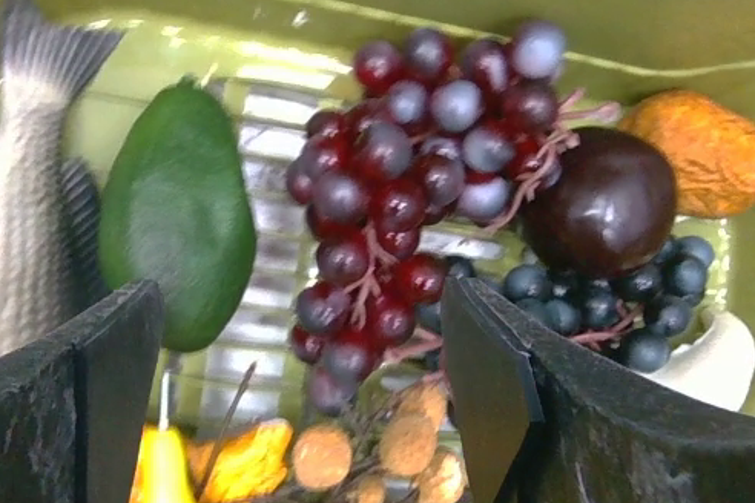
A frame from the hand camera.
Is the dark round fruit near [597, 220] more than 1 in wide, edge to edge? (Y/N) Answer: Y.
